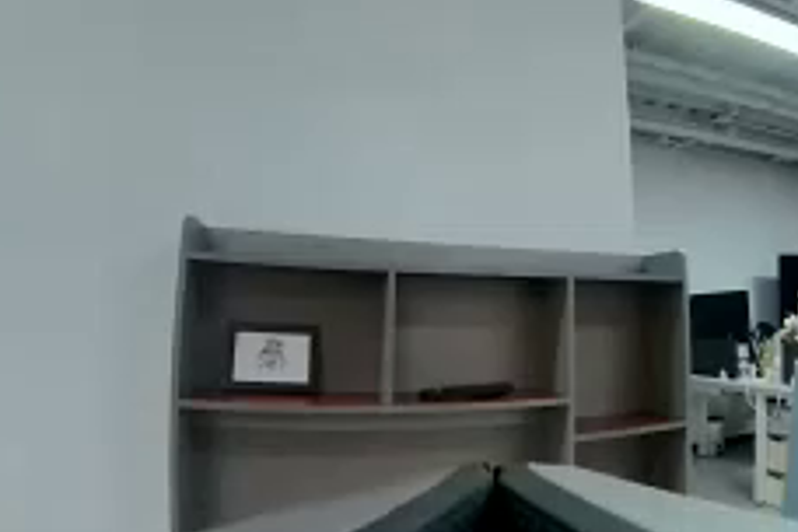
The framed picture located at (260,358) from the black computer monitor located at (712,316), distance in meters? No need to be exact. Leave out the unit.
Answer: 3.47
